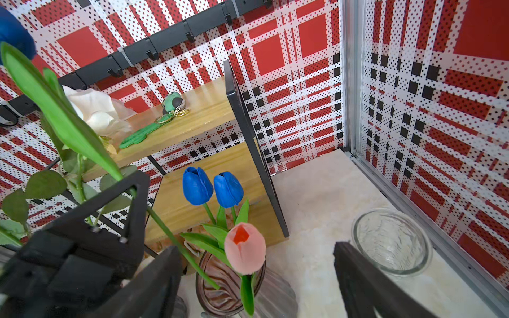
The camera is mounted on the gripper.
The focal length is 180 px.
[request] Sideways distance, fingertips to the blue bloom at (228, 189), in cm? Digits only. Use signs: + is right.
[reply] -3.5
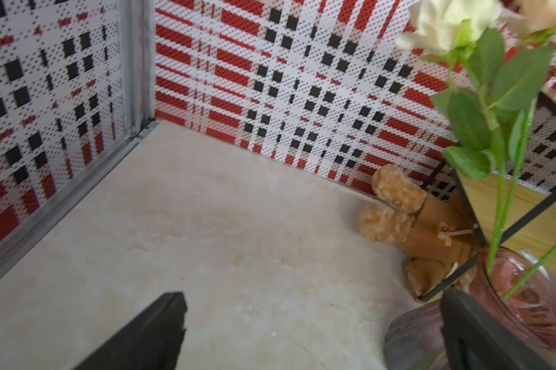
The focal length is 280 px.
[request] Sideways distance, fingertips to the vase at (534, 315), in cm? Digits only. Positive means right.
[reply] 24.3
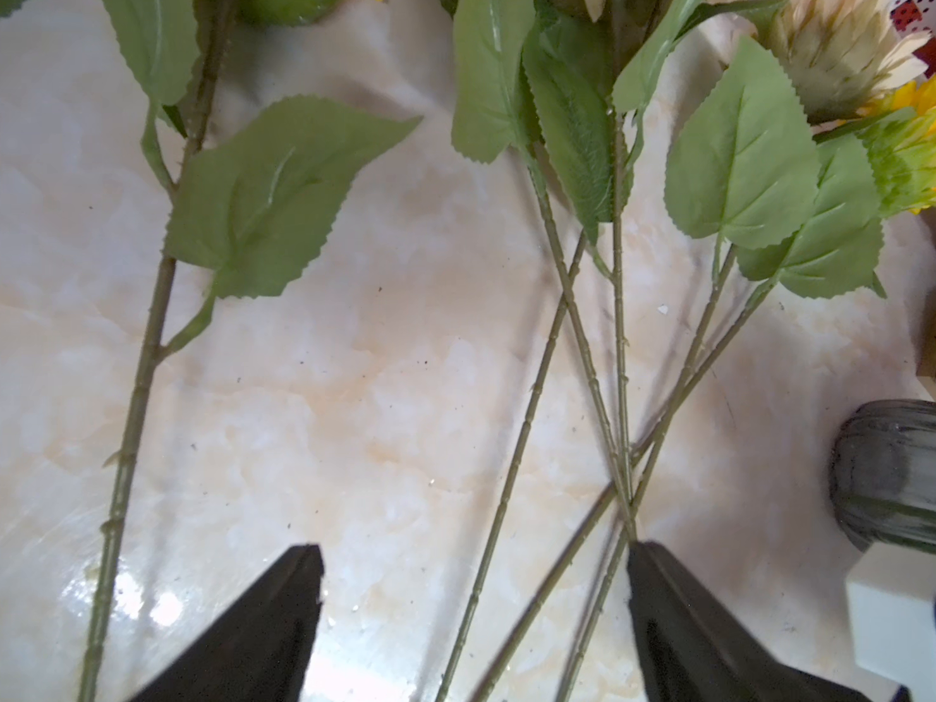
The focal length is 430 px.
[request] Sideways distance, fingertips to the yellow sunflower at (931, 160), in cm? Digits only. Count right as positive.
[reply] 25.6
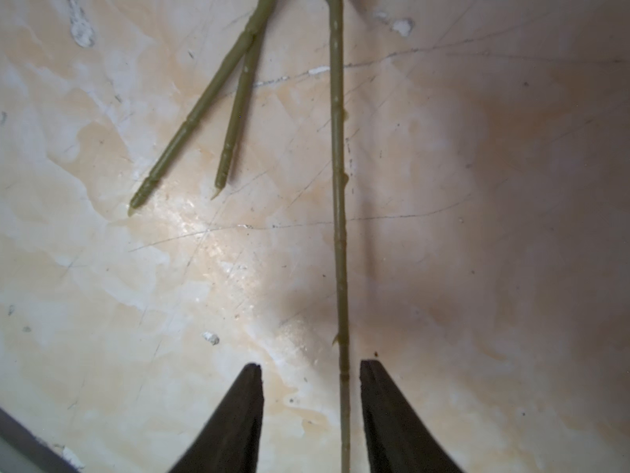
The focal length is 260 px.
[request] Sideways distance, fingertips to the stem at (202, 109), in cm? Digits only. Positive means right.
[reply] -4.2
